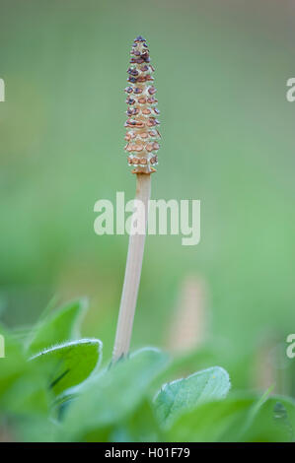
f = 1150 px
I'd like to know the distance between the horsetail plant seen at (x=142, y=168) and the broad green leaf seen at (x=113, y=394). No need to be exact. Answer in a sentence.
The actual distance between the horsetail plant seen at (x=142, y=168) and the broad green leaf seen at (x=113, y=394) is close to 62 mm.
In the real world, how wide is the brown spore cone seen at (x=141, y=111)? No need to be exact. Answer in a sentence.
The brown spore cone seen at (x=141, y=111) is approximately 7 mm in width.
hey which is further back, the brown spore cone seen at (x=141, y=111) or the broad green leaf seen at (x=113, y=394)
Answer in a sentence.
Between the brown spore cone seen at (x=141, y=111) and the broad green leaf seen at (x=113, y=394), the greater distance from the camera belongs to the brown spore cone.
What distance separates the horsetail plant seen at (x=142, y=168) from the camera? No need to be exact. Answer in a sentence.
Looking through the camera, the horsetail plant seen at (x=142, y=168) is about 259 mm away.
